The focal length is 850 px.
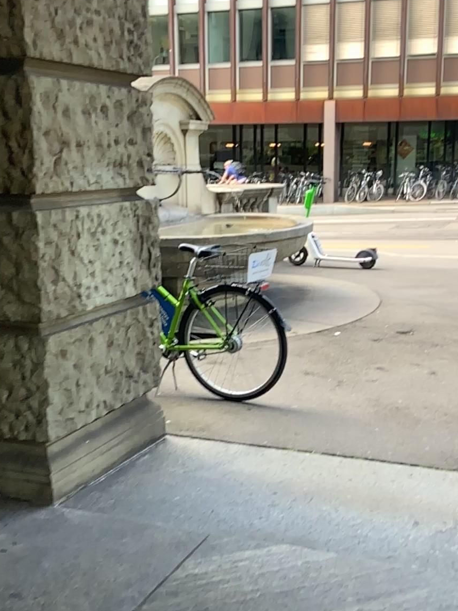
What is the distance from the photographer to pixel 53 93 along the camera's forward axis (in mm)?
3433

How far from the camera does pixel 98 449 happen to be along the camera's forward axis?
384 centimetres

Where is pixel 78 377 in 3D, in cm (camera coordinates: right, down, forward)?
(-66, 31, 372)

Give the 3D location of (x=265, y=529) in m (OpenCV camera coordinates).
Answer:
(0.14, 0.86, 3.22)

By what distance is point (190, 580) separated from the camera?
282cm

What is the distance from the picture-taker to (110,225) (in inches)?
150

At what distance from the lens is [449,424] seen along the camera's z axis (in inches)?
174

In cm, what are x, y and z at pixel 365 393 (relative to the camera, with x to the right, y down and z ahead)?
(81, 52, 495)

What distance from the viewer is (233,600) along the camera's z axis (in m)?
2.69

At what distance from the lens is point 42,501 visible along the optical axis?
352 centimetres

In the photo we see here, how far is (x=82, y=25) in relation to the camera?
3.53 meters

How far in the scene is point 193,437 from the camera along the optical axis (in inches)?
172
